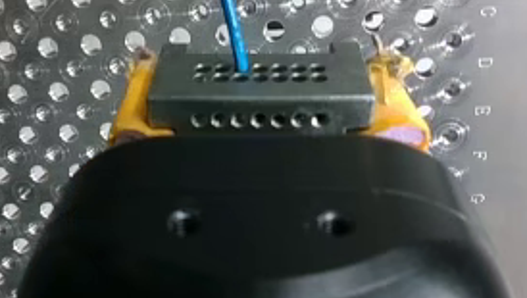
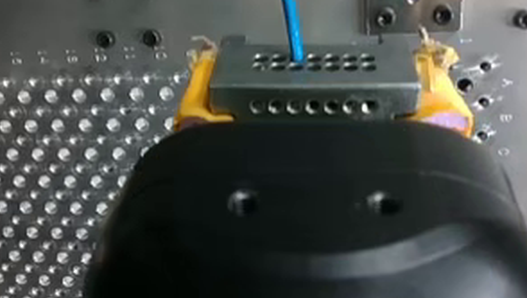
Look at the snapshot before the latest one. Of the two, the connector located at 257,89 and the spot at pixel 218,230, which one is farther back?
the connector located at 257,89
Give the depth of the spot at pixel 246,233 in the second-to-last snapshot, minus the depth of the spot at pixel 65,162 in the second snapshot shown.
-30.5cm
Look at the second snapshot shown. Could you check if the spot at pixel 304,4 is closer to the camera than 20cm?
no
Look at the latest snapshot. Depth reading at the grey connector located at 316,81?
12.2cm
